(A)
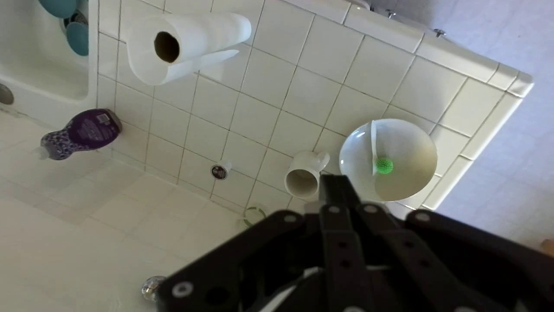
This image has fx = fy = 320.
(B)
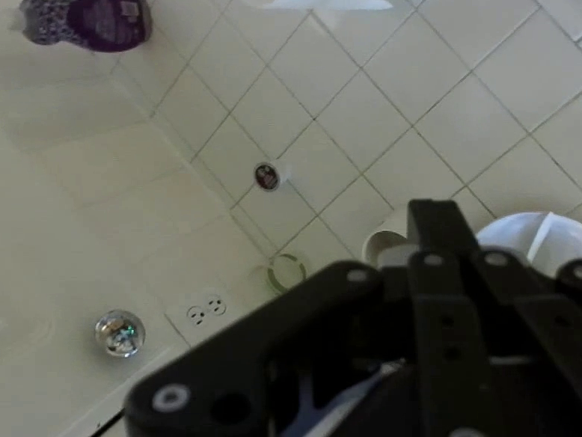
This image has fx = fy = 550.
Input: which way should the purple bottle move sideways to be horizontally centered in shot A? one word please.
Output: Right.
